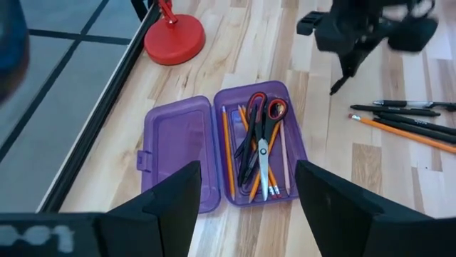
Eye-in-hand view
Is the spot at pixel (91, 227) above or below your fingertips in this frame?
below
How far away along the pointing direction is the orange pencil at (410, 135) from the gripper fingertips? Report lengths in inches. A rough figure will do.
around 10 inches
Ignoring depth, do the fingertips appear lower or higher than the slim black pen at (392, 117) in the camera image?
lower
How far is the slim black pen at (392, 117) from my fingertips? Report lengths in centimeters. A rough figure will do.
around 41 centimeters
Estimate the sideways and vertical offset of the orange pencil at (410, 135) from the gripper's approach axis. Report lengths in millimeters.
right 297 millimeters; down 85 millimeters
